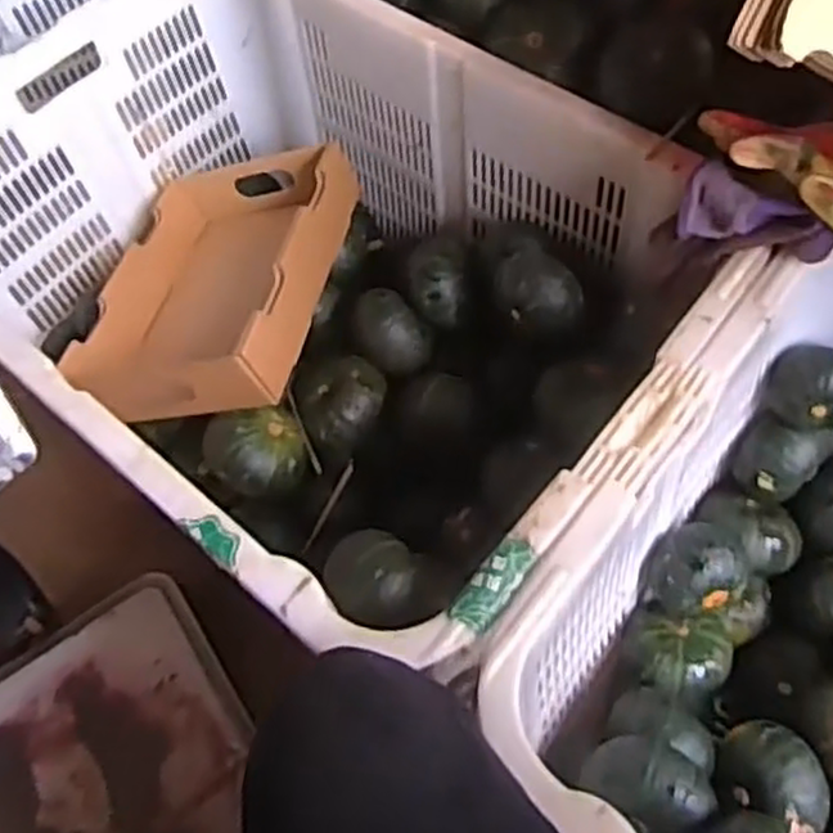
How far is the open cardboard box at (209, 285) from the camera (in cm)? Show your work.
Opposite edges: (308, 148), (141, 423)
Real size ≈ 33.9 cm
Size in the image = sqrt((308 - 141)^2 + (423 - 148)^2) = 322 px
Focal length ≈ 920 px
Distance from the camera = focal length * real size / size in the image = 920 * 33.9 / 322 = 96.9 cm
